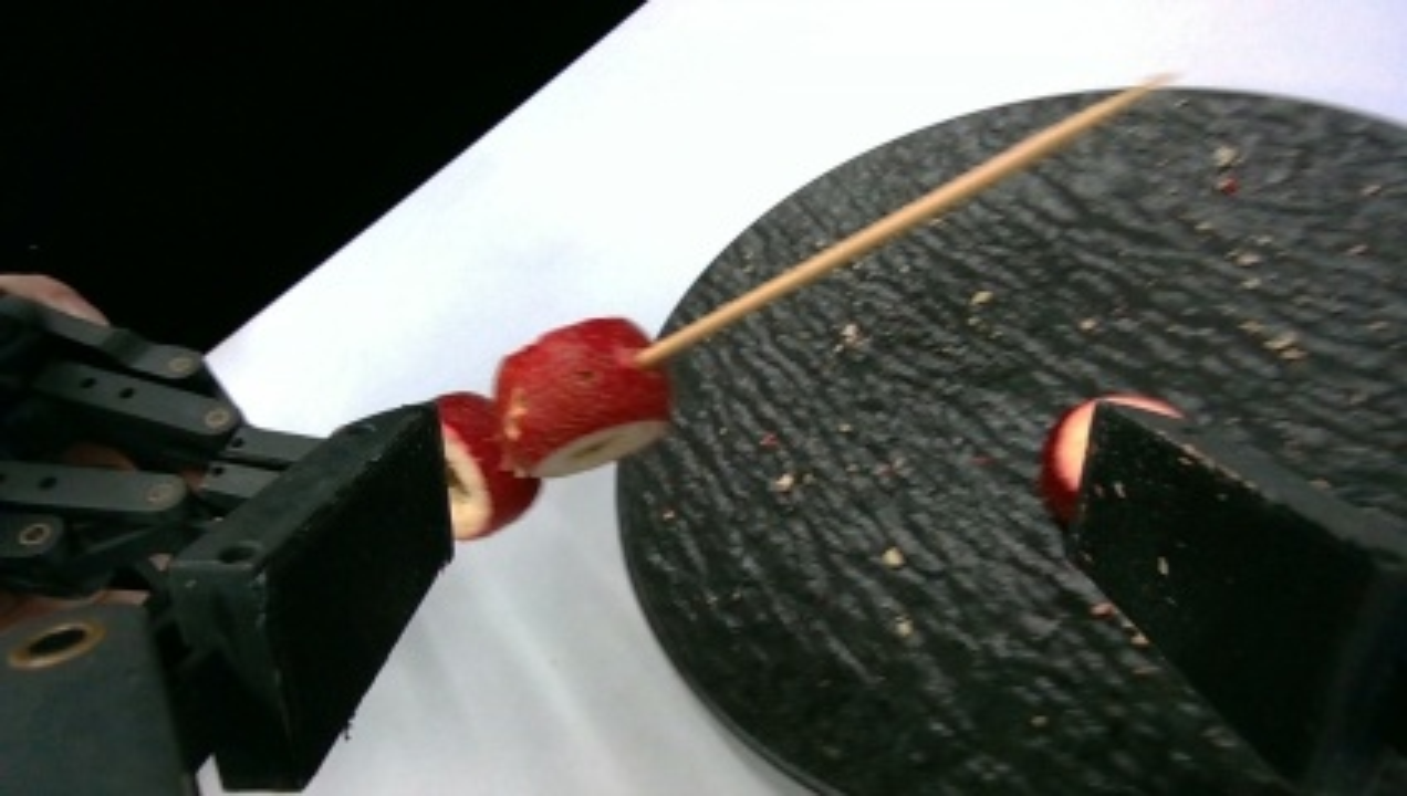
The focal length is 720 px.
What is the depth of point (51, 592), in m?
0.156
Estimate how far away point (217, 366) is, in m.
0.443
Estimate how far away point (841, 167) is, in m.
0.244
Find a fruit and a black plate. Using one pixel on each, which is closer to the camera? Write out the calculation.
Fruit: at (582, 402), depth ≈ 12.7 cm
Black plate: at (1176, 270), depth ≈ 17.8 cm
Comparison: 12.7 < 17.8
Closer: fruit
